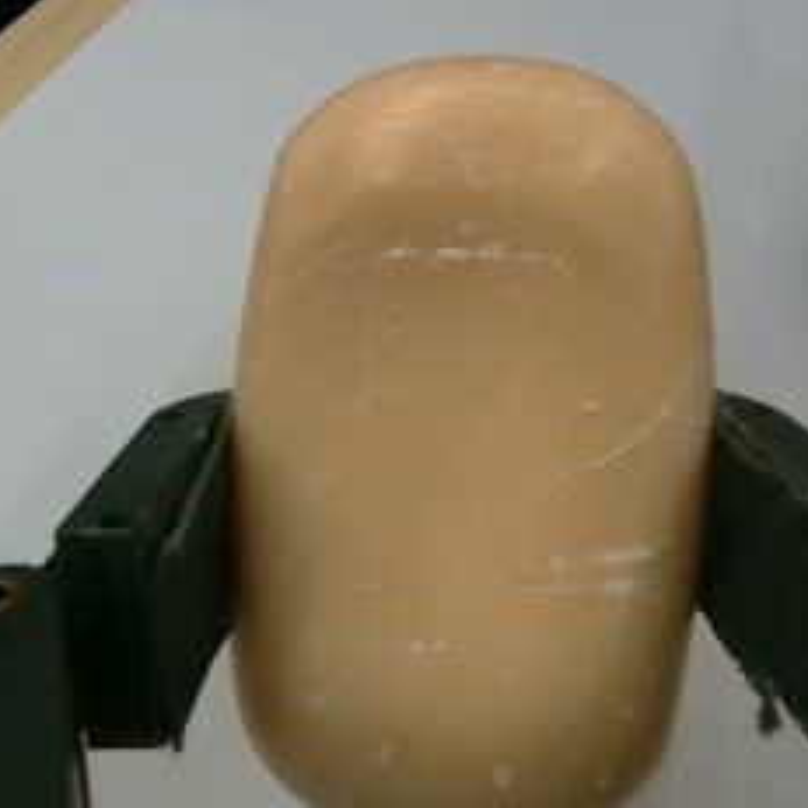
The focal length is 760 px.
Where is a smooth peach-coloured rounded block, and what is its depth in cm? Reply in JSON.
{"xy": [473, 400], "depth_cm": 8.2}
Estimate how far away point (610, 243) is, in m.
0.083
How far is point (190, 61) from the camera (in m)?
0.397
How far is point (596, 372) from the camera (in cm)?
8.3
